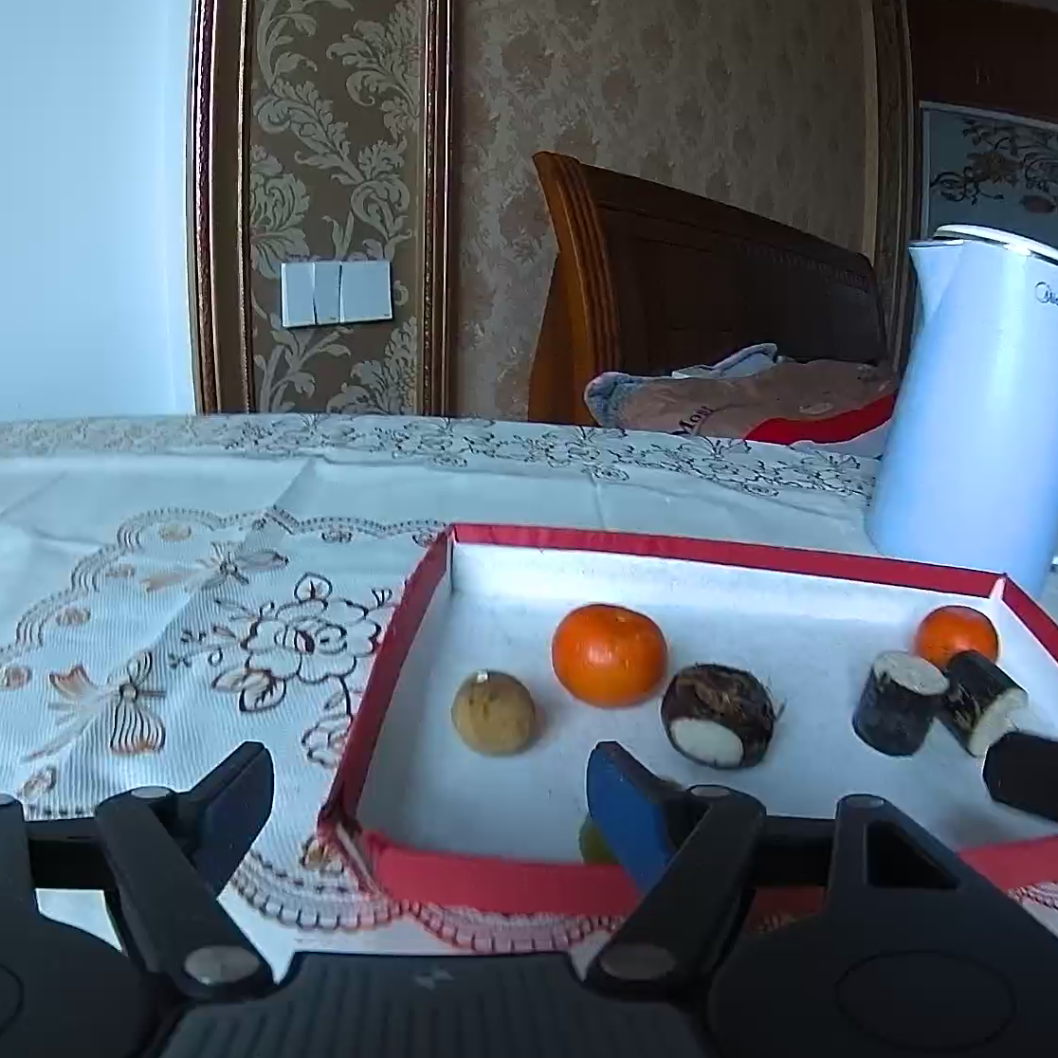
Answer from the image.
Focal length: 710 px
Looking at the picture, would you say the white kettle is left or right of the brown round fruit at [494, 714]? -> right
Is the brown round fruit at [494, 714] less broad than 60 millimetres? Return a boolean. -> True
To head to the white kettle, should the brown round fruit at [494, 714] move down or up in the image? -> up
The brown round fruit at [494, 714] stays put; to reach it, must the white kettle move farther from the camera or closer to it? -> closer
